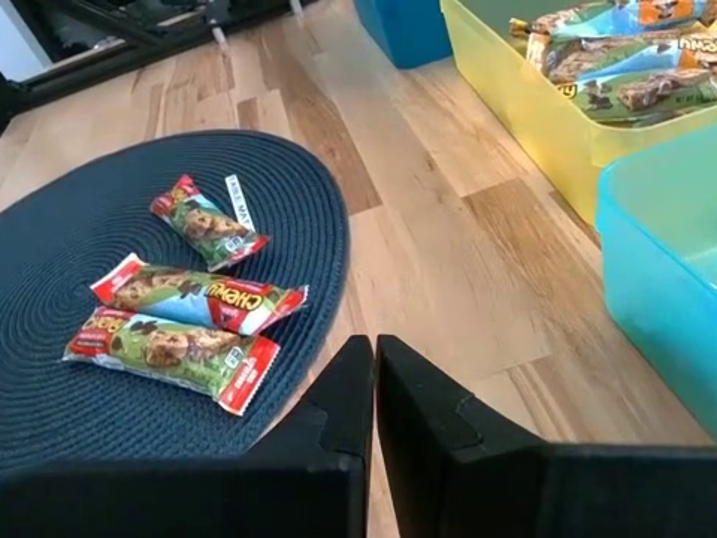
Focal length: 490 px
Point x=453, y=398 has a depth from the camera of 78 mm.
Point x=168, y=144 has a depth from the camera of 448 mm.
Point x=209, y=378 has a depth from the camera of 236 mm.
The yellow tray at x=542, y=121 has a depth from the camera of 279 mm.
Point x=571, y=169 has a depth from the camera of 265 mm.
Point x=157, y=183 has a depth from the camera of 403 mm.
The front-to-back separation from point x=493, y=247 back to point x=8, y=162 is 238 mm.
